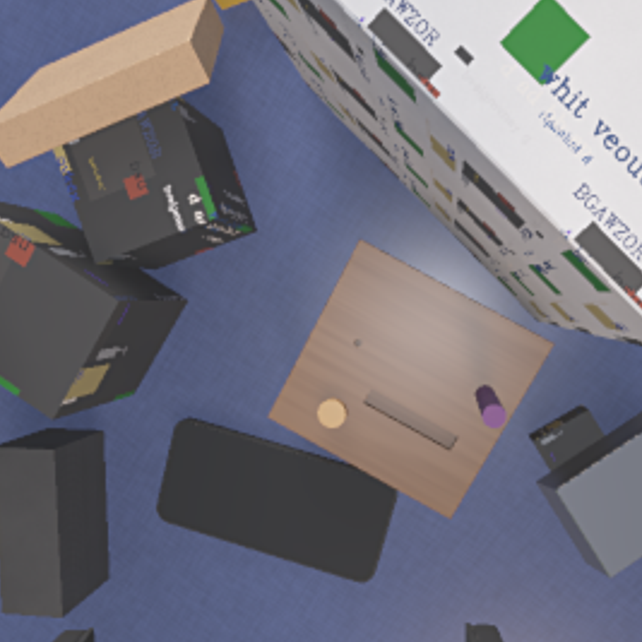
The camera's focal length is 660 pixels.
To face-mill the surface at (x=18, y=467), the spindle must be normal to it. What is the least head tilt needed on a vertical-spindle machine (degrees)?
0 degrees

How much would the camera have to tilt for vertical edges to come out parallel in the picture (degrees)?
79 degrees

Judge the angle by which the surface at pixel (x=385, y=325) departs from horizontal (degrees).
0 degrees

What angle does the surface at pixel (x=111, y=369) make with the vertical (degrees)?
0 degrees

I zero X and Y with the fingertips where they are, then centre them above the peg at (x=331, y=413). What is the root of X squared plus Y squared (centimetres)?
2.8 cm

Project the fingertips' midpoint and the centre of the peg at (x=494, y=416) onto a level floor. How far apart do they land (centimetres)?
6.6 cm

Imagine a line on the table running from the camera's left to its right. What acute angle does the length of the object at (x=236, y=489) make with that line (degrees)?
15 degrees

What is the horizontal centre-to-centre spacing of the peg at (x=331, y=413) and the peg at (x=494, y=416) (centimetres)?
8.2 cm

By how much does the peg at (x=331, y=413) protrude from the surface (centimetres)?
0.6 cm

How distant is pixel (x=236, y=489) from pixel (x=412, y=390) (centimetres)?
15.5 cm

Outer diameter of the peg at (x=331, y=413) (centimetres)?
1.5 cm

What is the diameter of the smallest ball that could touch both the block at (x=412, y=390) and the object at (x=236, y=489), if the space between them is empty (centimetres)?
1.4 cm

